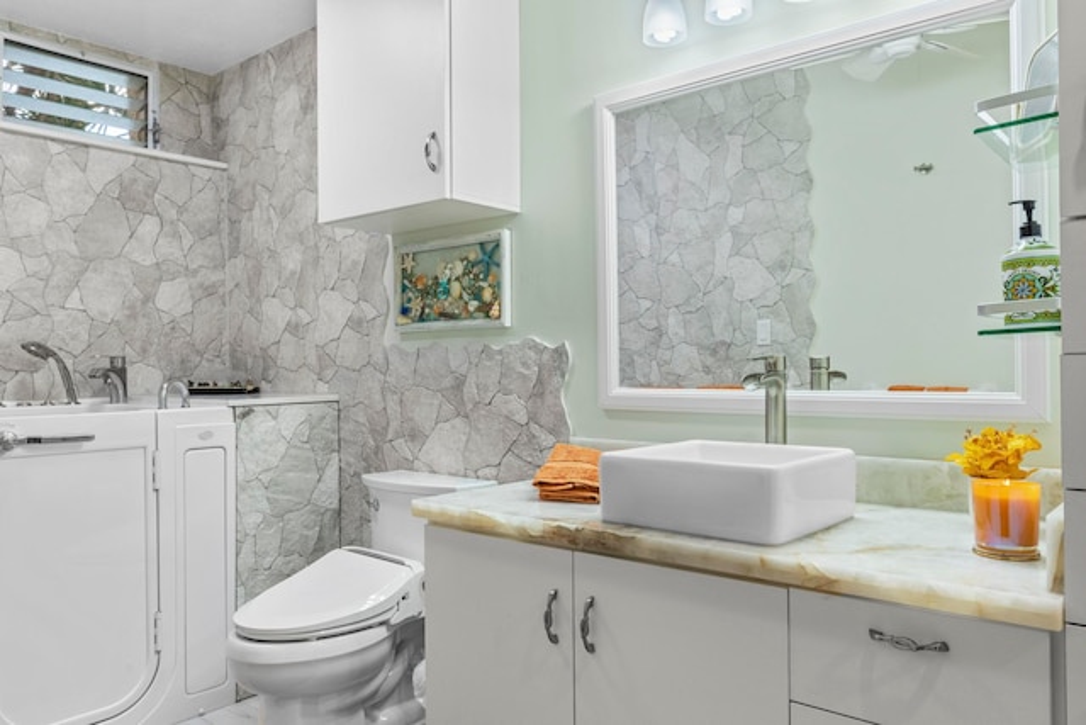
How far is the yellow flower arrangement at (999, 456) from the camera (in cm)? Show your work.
Endpoints: (949, 461), (1033, 468)
Actual span ≈ 13.5 cm
Span in pixels = √((1033 − 949)² + (468 − 461)²) = 84 px
Focal length ≈ 800 px
Depth = focal length × actual span ÷ span in pixels = 800 × 13.5 ÷ 84 = 128.6 cm
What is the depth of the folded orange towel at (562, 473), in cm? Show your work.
Endpoints: (532, 479), (599, 479)
Actual span ≈ 15.2 cm
Span in pixels = 599 − 532 = 67 px
Depth = focal length × actual span ÷ span in pixels = 800 × 15.2 ÷ 67 = 181.5 cm
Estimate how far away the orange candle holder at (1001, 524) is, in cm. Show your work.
Endpoints: (1005, 479), (1005, 560)
Actual span ≈ 12.5 cm
Span in pixels = 560 − 479 = 81 px
Depth = focal length × actual span ÷ span in pixels = 800 × 12.5 ÷ 81 = 123.5 cm
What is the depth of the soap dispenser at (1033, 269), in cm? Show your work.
Endpoints: (1028, 199), (1032, 323)
Actual span ≈ 19.7 cm
Span in pixels = √((1032 − 1028)² + (323 − 199)²) = 124 px
Depth = focal length × actual span ÷ span in pixels = 800 × 19.7 ÷ 124 = 127.1 cm
